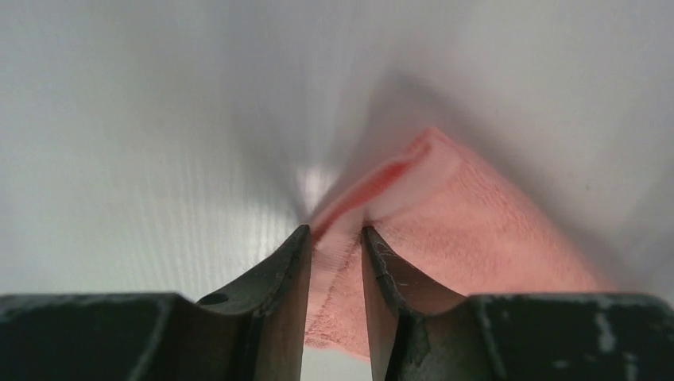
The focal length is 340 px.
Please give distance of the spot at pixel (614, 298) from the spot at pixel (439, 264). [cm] approximately 13.9 cm
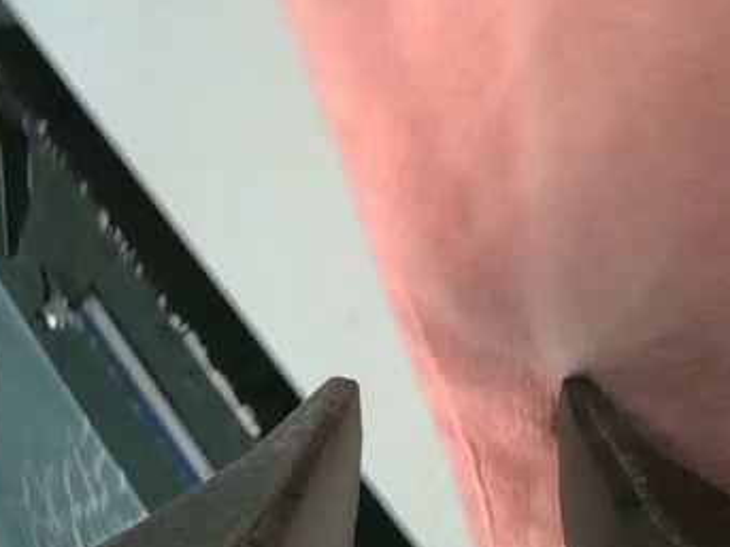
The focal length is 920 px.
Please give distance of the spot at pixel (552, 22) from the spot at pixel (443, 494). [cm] approximately 11.4 cm
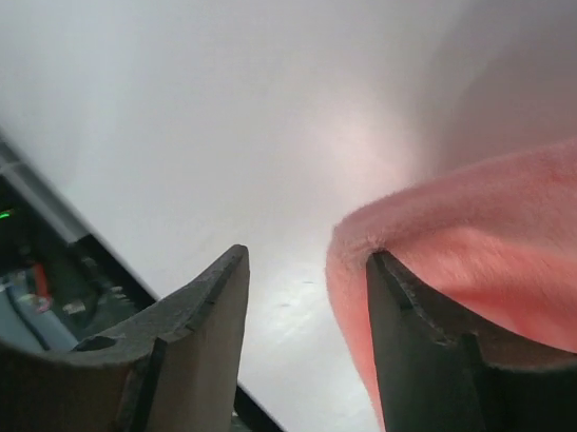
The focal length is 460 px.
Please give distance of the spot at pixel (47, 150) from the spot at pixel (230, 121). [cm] approximately 17.8 cm
